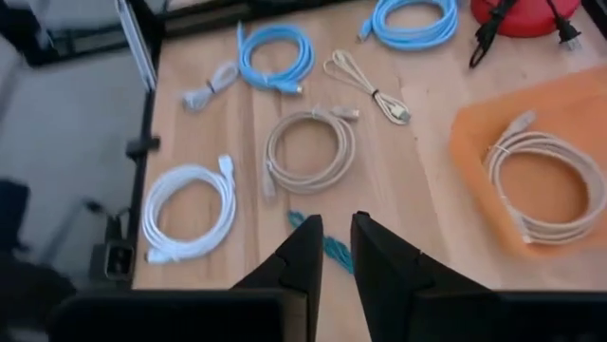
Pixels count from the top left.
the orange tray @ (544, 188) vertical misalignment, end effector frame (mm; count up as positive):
-96
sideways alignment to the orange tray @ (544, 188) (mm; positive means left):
-287
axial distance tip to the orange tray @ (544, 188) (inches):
10.0
